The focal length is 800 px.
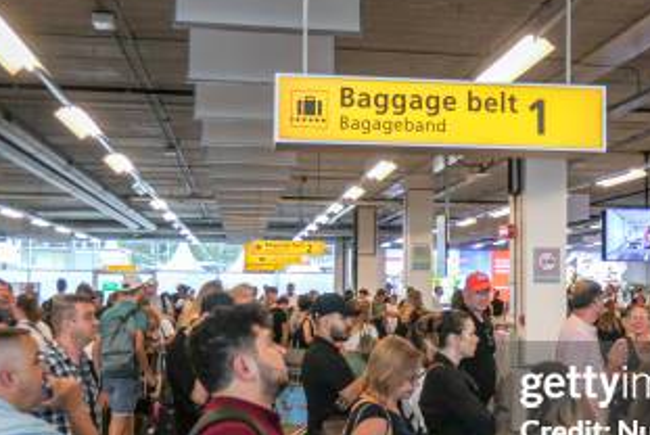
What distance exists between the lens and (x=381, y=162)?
13577 mm

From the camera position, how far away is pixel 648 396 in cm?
284

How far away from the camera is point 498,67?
23.5 feet

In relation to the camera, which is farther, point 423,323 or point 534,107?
point 423,323

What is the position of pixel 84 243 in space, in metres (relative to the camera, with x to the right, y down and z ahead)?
(-11.59, 1.32, 39.71)

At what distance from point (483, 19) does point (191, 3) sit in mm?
3879

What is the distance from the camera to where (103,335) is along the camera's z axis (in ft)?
23.8

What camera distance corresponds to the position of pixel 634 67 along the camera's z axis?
10195 mm

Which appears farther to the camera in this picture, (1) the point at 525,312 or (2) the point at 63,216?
(2) the point at 63,216

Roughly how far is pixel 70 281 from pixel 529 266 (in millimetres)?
33842

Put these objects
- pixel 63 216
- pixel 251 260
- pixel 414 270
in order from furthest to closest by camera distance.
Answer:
pixel 63 216 → pixel 251 260 → pixel 414 270

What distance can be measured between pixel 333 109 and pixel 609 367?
13.7 feet

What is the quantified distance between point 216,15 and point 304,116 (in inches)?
45.1

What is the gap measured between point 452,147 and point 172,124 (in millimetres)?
9714

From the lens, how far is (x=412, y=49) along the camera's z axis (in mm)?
9370

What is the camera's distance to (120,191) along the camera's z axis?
23161 millimetres

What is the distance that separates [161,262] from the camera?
40445mm

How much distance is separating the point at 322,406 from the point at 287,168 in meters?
8.88

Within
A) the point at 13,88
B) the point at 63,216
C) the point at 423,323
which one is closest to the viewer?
the point at 423,323

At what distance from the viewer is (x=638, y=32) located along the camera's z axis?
8.03 metres

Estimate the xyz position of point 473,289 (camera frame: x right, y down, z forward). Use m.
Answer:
(1.48, 0.72, 7.86)

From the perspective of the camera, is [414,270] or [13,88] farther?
[414,270]

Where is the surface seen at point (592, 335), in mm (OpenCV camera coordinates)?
(2146, 946, 6236)
